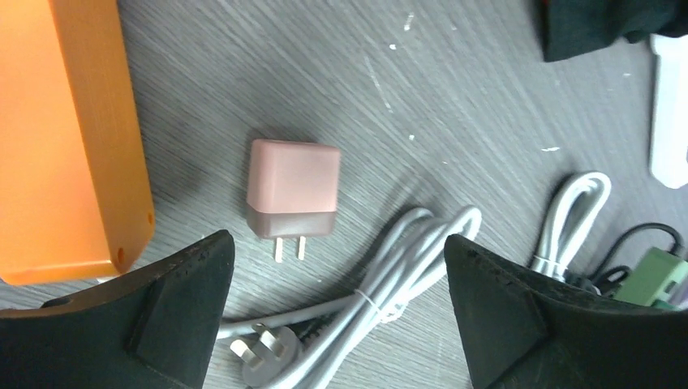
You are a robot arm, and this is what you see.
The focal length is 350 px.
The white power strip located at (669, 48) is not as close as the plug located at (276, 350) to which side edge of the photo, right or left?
left
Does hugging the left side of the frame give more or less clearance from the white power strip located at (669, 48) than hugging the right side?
more
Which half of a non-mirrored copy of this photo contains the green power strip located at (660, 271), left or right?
right
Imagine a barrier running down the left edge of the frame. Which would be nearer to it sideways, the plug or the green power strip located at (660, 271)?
the plug
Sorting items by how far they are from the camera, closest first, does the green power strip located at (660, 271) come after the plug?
yes
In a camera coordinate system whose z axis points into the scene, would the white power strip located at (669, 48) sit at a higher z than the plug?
yes
